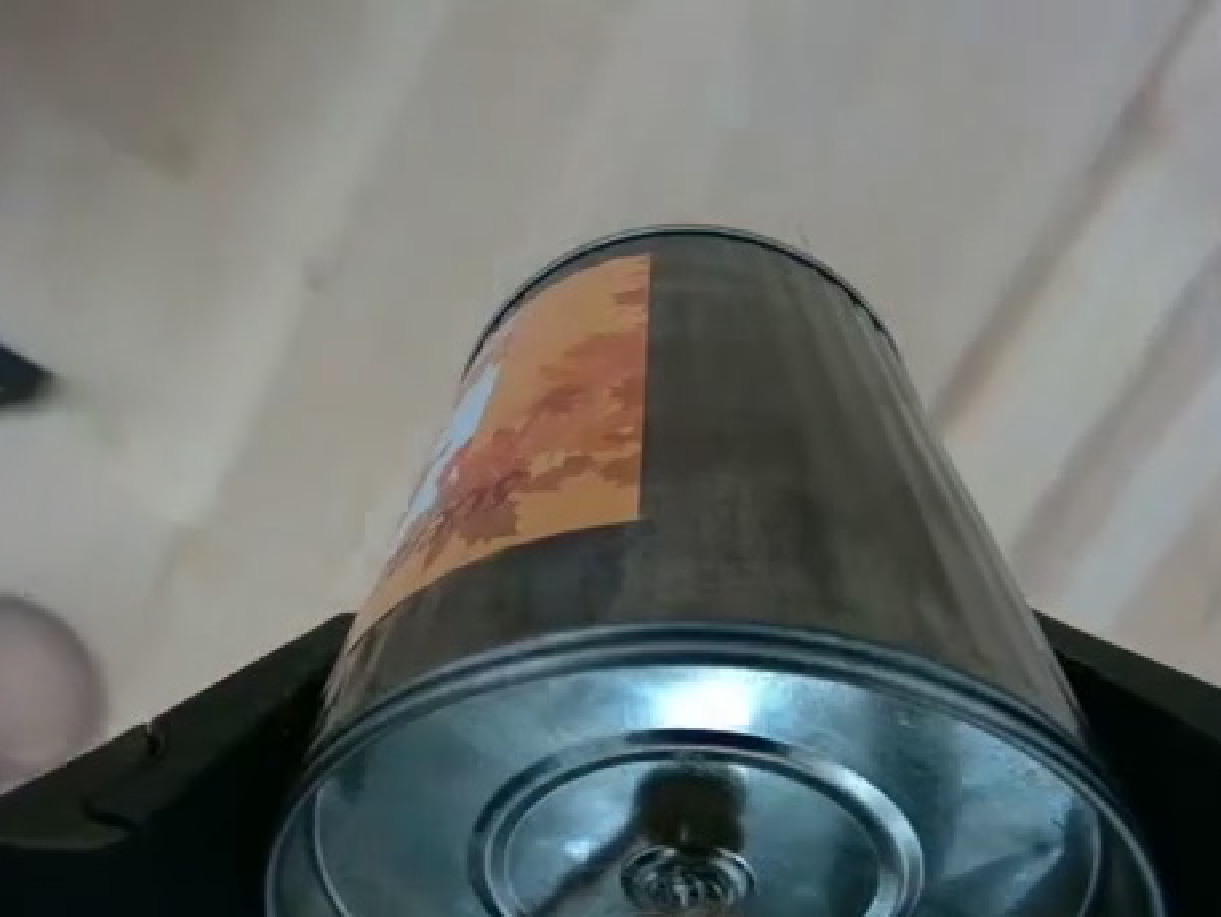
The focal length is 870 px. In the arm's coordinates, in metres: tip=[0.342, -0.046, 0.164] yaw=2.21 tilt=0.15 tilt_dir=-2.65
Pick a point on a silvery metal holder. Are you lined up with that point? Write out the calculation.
Silvery metal holder: pixel (689, 641)
Going straight down, the gripper lands at: (665, 640)
Offset right in the image ≈ -0.004 m
Offset up in the image ≈ 0.018 m
Image right, in the arm's axes = (cos(yaw), sin(yaw)) = (cos(2.21), sin(2.21)) = (-0.597, 0.803)
Image up, in the arm's axes = (-sin(yaw), cos(yaw)) = (-0.803, -0.597)
Move = offset right × image right + offset up × image up = -0.004 × (-0.597, 0.803) + 0.018 × (-0.803, -0.597) = (-0.012, -0.014) m
New position = tip + move = (0.342, -0.046) + (-0.012, -0.014) = (0.330, -0.060) m
Length of the move = √((-0.012)² + (-0.014)²) = 0.018 m
Lined up (within 0.02 m)? 0.018 < 0.02, so yes
